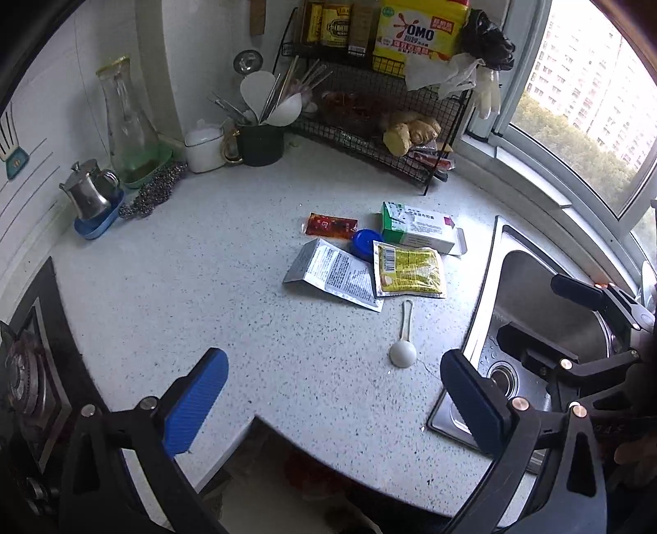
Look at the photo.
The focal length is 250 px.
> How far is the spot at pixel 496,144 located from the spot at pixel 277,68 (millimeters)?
~513 millimetres
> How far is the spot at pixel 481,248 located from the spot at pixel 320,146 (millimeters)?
~360 millimetres
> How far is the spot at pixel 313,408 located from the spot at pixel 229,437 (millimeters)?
~91 millimetres
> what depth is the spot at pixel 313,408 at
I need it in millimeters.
~220 millimetres
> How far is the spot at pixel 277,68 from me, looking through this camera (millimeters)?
~385 millimetres
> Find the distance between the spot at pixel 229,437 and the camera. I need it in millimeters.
~195 millimetres
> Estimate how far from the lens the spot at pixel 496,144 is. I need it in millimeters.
~424 millimetres
